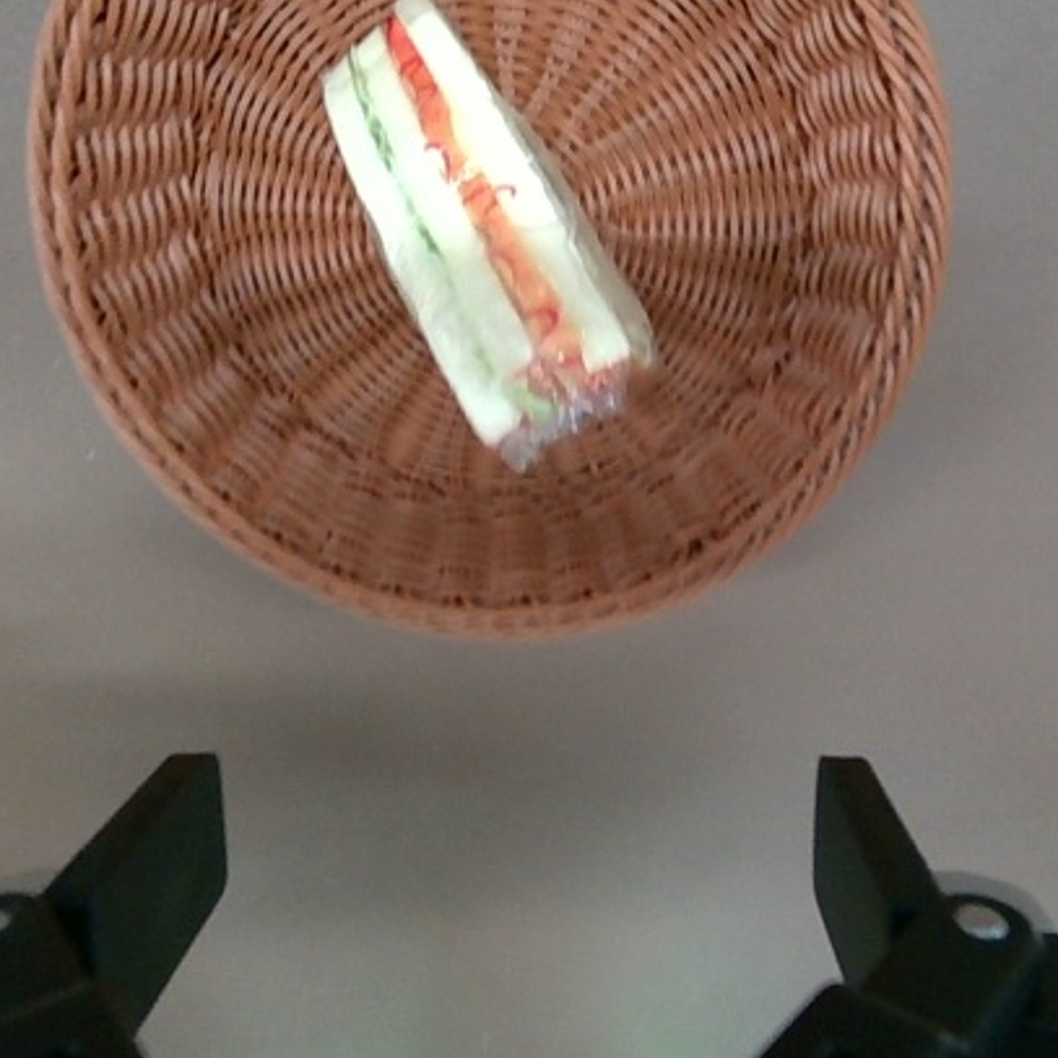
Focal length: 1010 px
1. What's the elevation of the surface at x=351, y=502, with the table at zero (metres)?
0.026m
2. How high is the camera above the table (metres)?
0.381m
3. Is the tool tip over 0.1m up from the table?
Yes
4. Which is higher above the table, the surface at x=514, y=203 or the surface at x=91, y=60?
The surface at x=514, y=203
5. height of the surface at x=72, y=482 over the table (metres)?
0.000m
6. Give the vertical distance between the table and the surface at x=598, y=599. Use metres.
0.055m
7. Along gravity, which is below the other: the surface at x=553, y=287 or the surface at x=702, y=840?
The surface at x=702, y=840
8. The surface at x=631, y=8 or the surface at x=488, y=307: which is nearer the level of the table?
The surface at x=631, y=8
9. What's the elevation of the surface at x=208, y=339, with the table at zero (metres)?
0.020m
